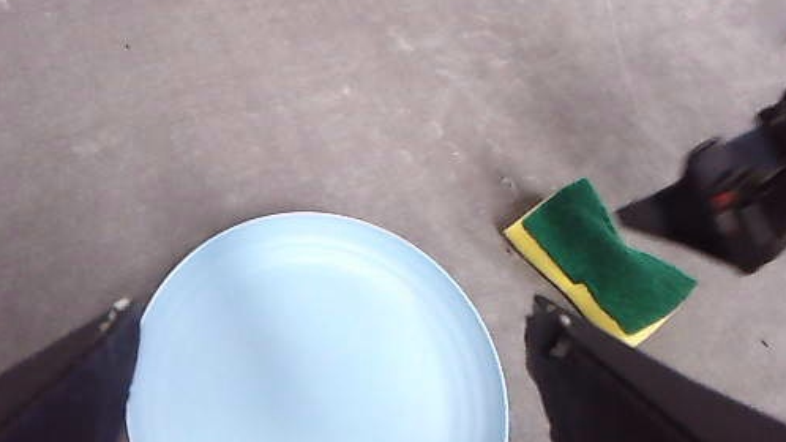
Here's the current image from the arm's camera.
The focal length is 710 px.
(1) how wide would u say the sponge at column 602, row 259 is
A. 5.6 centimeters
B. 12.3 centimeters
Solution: A
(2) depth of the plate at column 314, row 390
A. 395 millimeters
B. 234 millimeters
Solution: A
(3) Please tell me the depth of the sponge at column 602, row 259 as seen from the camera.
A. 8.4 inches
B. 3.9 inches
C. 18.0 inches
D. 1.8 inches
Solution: C
